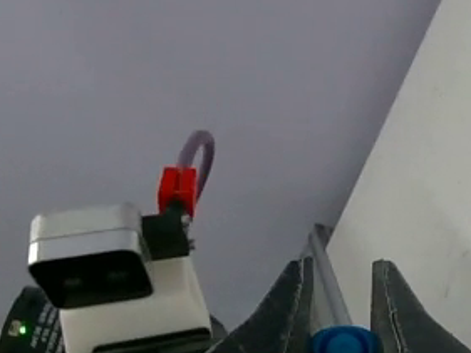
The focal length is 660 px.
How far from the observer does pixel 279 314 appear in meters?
0.108

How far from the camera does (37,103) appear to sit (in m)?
0.721

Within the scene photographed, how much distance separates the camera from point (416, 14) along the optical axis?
2.298ft

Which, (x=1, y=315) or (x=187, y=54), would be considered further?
(x=1, y=315)

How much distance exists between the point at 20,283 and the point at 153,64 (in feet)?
0.996

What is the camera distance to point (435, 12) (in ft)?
2.297

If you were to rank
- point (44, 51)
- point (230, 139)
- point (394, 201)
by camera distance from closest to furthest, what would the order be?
point (394, 201)
point (44, 51)
point (230, 139)

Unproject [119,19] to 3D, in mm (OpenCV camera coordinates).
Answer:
(-114, -159, 689)

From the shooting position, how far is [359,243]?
668 millimetres

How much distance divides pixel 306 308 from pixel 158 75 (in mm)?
625

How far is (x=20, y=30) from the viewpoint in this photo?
0.689 meters

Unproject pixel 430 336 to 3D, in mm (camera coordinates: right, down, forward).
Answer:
(29, 24, 95)

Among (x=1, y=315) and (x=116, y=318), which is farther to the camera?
(x=1, y=315)

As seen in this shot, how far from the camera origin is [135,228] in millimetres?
259

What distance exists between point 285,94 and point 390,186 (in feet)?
0.547

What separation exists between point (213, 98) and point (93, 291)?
47.4cm

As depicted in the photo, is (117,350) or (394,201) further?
(394,201)

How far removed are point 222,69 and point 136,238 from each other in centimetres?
48.0

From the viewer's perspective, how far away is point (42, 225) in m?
0.264

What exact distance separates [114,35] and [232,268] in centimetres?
31.0

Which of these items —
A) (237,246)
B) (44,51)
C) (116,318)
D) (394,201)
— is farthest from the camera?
(237,246)

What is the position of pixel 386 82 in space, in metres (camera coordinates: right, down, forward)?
(0.171, -0.107, 0.731)

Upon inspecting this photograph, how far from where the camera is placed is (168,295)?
282mm
